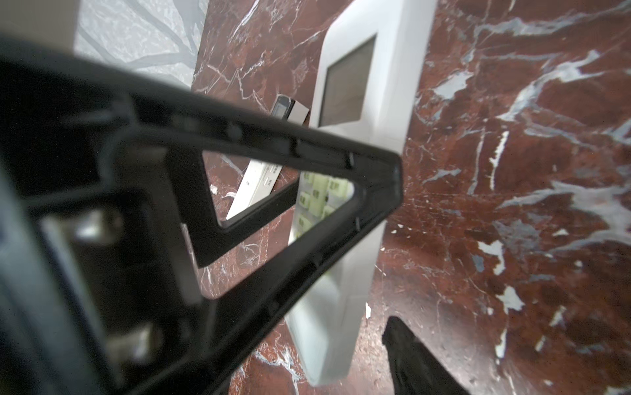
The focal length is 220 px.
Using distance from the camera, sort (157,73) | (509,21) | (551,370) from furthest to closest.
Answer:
1. (157,73)
2. (509,21)
3. (551,370)

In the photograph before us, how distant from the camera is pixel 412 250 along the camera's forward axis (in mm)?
149

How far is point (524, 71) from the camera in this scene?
12.4 cm

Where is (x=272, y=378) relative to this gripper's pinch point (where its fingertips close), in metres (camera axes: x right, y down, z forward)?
(-0.033, 0.113, 0.122)

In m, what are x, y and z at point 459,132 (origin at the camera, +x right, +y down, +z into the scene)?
(0.097, -0.040, 0.141)

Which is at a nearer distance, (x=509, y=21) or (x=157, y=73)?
(x=509, y=21)

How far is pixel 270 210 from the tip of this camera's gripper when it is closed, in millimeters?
52

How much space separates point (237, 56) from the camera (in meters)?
0.377

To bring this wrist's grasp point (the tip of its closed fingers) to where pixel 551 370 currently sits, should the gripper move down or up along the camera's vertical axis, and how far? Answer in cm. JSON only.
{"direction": "down", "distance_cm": 2.3}

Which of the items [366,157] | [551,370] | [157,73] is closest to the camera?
[366,157]

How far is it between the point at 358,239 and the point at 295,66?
10.25 inches

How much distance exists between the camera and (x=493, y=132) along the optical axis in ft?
0.426

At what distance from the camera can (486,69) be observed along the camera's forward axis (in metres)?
0.137

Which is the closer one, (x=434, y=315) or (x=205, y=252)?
(x=205, y=252)

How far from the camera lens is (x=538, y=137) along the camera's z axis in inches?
4.60

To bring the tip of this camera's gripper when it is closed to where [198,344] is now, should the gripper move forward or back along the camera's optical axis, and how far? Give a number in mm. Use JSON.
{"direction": "back", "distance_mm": 49}

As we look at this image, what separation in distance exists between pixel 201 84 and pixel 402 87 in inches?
20.58

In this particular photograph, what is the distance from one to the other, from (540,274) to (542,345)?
0.102 ft

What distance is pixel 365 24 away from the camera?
0.238 feet

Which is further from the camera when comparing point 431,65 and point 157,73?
point 157,73

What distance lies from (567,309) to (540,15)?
0.475 feet

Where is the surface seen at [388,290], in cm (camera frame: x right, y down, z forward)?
(5.7, 6.0, 15.5)

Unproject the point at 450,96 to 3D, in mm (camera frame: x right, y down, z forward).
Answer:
(95, -64, 148)

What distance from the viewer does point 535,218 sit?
0.113 m

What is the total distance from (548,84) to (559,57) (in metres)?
0.013

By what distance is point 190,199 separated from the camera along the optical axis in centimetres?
10.1
